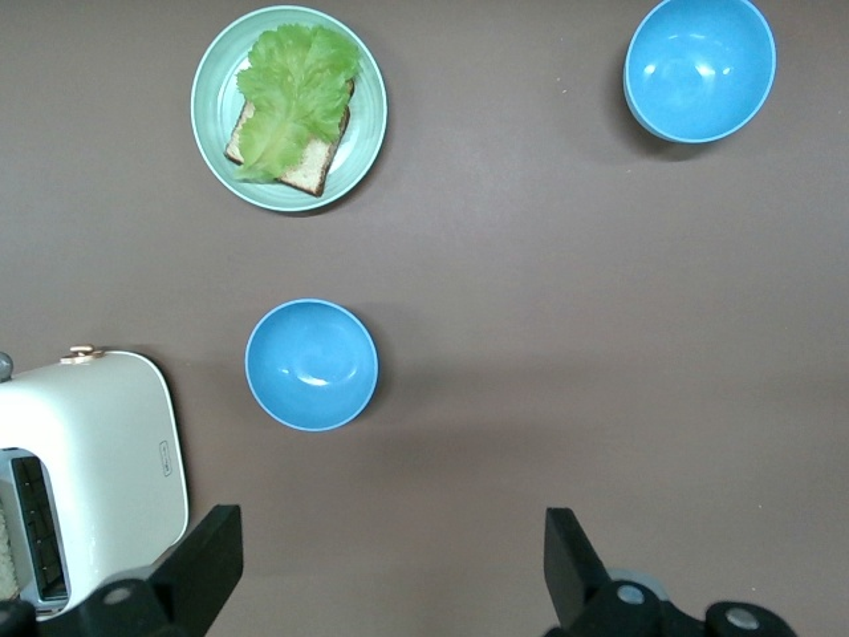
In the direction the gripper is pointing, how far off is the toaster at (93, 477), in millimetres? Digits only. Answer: 264
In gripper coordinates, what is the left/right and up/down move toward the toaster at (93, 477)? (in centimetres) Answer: 27.6 to the left, 9.2 down
